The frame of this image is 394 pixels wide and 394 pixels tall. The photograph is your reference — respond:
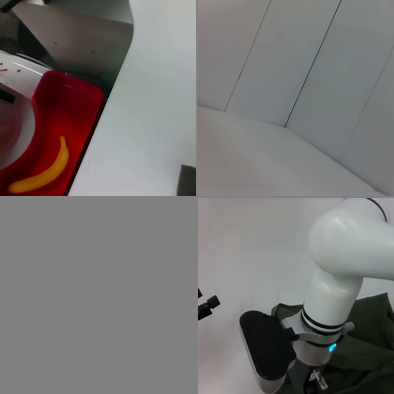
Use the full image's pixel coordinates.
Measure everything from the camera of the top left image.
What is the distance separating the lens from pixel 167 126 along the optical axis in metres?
0.24

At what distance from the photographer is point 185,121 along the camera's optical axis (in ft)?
0.80

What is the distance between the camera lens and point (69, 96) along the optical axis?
82.9cm

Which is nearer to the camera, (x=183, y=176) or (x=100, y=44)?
(x=183, y=176)

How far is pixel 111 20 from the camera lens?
52.0 cm

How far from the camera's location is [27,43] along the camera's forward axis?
3.687 feet

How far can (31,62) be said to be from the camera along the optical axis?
0.88 metres

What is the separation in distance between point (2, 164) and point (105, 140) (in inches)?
20.31

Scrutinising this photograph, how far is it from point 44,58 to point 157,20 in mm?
866

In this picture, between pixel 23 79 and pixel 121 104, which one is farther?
pixel 23 79

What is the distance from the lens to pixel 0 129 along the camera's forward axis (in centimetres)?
66.1

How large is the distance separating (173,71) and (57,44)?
511 millimetres

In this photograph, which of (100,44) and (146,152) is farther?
(100,44)

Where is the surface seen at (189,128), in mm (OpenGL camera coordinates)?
(78, -26, -242)

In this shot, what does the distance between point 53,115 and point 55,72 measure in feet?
0.42

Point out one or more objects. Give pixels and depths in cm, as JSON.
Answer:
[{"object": "red bin", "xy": [58, 127], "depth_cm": 80.4}, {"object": "banana", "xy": [44, 173], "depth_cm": 76.2}]

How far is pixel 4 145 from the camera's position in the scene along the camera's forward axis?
0.69 metres

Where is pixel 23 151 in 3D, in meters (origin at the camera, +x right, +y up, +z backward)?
(-0.175, -0.127, -0.692)
